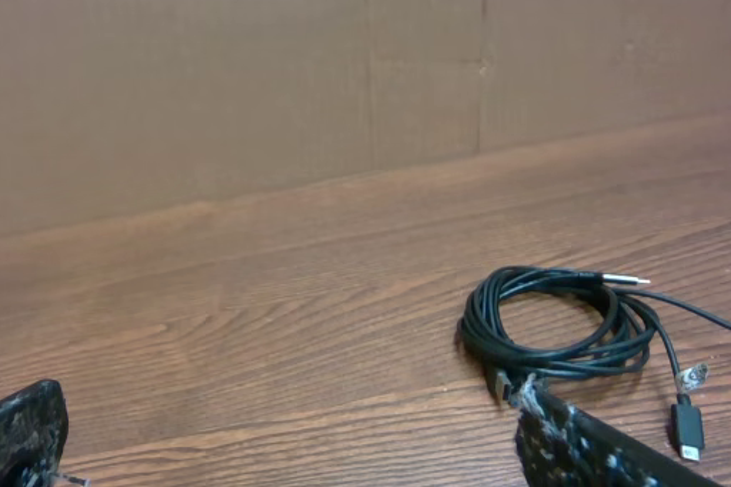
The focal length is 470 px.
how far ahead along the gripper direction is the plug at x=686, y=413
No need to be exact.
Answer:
~11 cm
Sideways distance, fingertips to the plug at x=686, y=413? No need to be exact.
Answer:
right 21 cm
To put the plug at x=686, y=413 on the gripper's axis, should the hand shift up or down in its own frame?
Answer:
down
